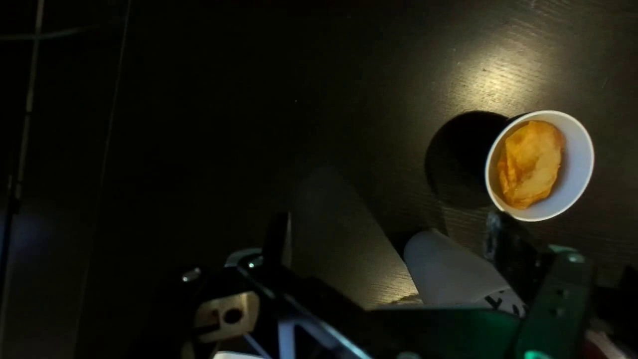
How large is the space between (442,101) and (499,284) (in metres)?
0.219

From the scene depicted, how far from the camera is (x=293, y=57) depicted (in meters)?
0.398

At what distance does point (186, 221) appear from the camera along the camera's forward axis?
42.8cm

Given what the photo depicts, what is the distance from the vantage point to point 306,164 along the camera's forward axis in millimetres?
422

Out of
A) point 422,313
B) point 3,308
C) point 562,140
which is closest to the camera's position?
point 422,313

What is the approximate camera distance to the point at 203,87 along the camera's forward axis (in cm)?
39.9

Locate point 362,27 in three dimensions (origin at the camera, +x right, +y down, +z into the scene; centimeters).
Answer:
(4.4, -16.7, 39.6)

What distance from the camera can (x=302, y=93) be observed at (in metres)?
0.406

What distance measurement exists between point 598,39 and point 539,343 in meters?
0.472

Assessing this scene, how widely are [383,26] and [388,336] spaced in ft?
1.254

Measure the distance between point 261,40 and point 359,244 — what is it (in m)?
0.259

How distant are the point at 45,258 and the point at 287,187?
0.408 meters

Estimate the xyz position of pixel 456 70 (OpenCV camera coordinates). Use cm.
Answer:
(15.1, -12.5, 41.0)

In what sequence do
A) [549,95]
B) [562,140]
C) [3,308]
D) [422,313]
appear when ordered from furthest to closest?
[3,308] > [549,95] > [562,140] > [422,313]

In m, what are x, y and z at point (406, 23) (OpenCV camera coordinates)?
(0.092, -0.172, 0.397)

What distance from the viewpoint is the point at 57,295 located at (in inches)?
23.07

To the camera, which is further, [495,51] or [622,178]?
[622,178]

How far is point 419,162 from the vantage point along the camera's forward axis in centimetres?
42.9

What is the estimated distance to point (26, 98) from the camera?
0.601 meters

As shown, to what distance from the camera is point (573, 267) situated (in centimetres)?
11.2

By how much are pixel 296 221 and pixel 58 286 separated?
42.1 centimetres

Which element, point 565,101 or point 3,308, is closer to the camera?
point 565,101

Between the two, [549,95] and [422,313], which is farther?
[549,95]
